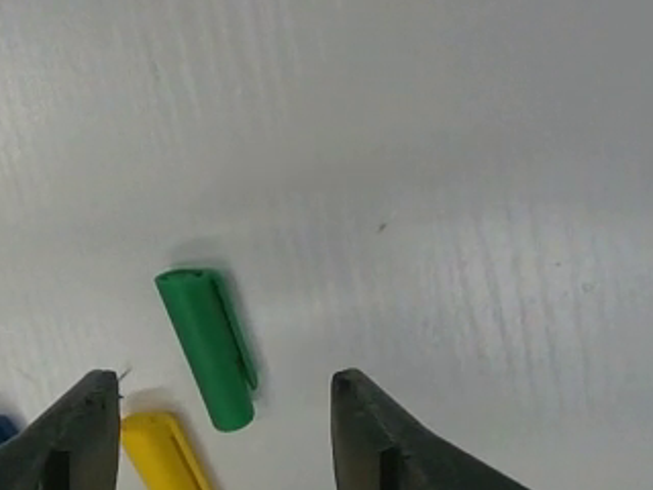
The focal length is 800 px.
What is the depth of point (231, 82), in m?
0.173
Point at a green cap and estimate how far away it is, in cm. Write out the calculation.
Location: (196, 295)
Endpoints: (184, 268), (247, 422)
Size in pixels = sqrt((247 - 184)^2 + (422 - 268)^2) = 166 px
Real size ≈ 4.1 cm
Distance = focal length * real size / size in pixels = 800 * 4.1 / 166 = 19.8 cm
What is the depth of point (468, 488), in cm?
8.9
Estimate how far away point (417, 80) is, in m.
0.169
